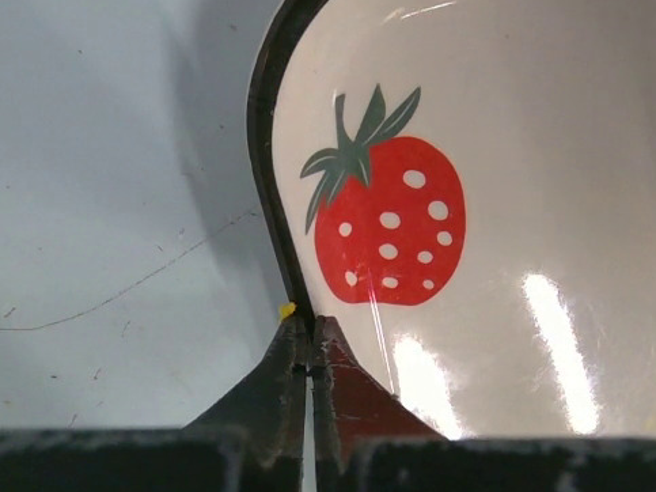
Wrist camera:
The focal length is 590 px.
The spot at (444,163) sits 6 inches from the camera.
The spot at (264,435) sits 3 inches from the camera.
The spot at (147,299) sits 6 inches from the camera.
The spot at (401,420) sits 3 inches from the camera.
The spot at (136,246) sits 6 inches from the camera.
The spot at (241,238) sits 6 inches from the camera.
